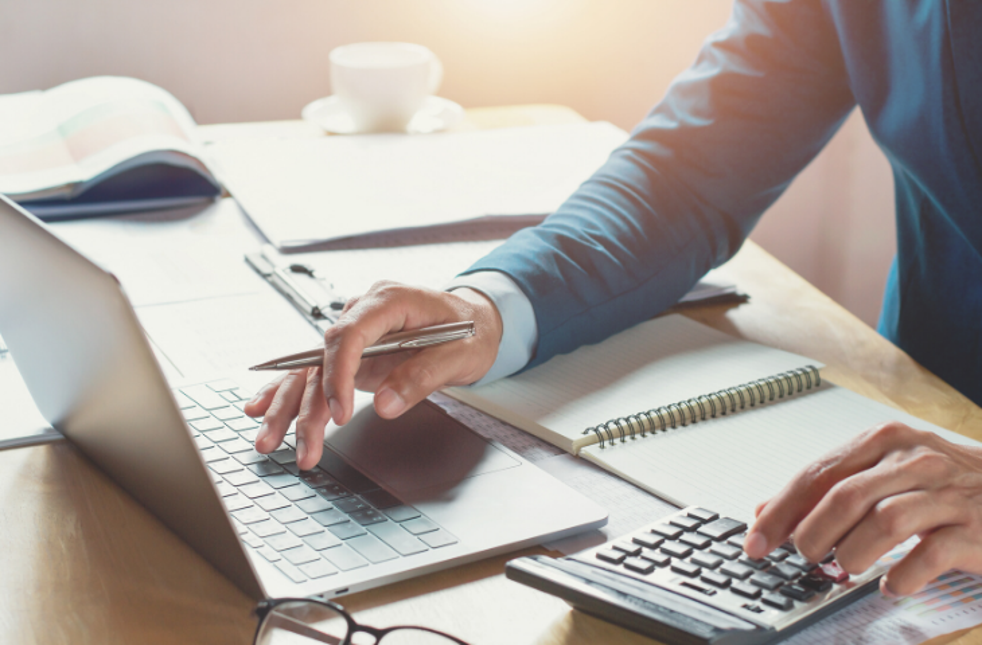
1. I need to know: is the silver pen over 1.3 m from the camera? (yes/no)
No
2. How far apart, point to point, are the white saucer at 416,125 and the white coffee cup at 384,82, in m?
Approx. 0.08 m
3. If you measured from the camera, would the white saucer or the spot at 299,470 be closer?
The spot at 299,470
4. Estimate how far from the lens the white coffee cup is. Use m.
Approx. 1.45 m
